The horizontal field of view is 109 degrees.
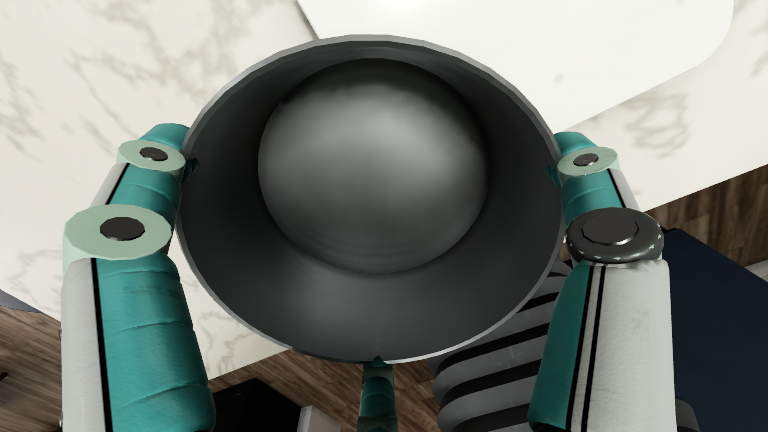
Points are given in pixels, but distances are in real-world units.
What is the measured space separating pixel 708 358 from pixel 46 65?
158.6 centimetres

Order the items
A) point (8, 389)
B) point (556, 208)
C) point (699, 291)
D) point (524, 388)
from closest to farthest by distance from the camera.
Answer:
1. point (556, 208)
2. point (524, 388)
3. point (699, 291)
4. point (8, 389)

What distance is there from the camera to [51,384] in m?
2.034

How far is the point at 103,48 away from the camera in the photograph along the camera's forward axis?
0.591ft

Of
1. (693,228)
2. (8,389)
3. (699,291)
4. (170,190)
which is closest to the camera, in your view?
(170,190)

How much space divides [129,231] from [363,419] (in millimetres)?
116

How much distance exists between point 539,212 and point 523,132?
39mm

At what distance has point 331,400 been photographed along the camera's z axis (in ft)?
7.353

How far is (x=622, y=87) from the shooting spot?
0.182m

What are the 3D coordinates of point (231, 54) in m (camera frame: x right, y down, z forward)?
(-0.101, -0.107, 0.183)

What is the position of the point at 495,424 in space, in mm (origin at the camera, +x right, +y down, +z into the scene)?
(141, 263, 350)

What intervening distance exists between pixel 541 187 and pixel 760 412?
1322 mm

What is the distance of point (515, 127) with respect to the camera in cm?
11.1

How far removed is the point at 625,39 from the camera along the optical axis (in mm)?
168

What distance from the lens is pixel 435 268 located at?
199 millimetres

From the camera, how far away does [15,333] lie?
172.3 centimetres

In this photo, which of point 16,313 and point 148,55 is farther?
point 16,313

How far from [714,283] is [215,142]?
5.396 feet

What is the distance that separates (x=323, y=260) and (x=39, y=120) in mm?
231

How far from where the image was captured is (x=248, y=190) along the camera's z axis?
15.9 cm

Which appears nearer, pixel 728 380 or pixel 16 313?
pixel 728 380

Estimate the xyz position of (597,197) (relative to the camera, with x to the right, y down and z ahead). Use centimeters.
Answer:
(5.8, -0.5, 7.5)

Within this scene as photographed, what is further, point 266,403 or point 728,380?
point 266,403
